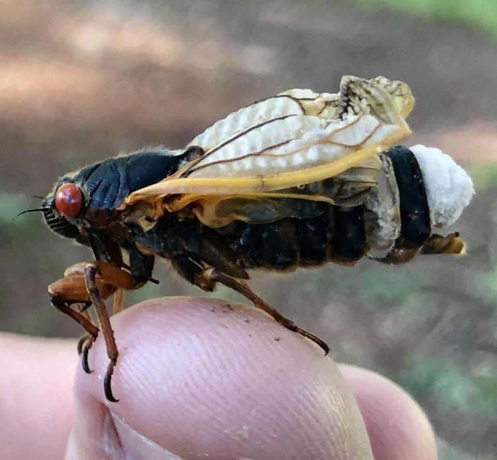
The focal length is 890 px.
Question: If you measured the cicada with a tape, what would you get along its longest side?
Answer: 2.9 centimeters

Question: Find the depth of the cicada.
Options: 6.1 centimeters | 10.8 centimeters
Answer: 6.1 centimeters

